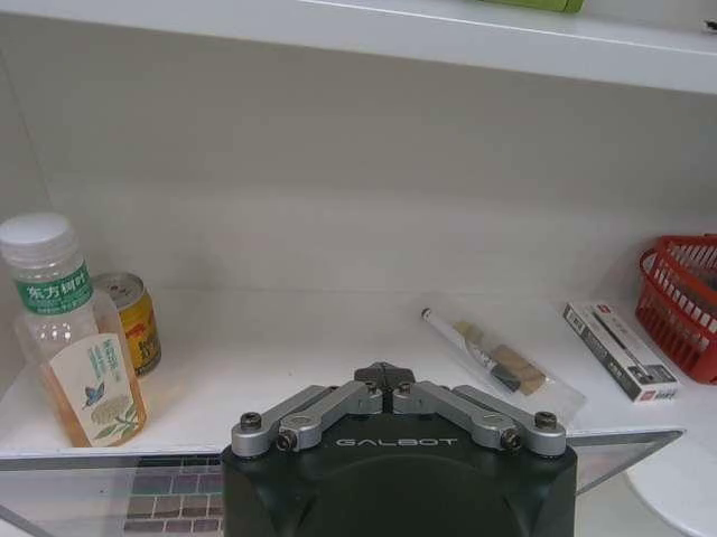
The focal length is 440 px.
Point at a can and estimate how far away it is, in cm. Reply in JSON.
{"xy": [136, 320], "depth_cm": 37.4}
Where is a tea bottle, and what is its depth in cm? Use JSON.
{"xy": [61, 324], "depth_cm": 27.5}
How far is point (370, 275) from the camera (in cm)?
54.5
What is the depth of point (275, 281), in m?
0.536
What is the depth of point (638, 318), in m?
0.579
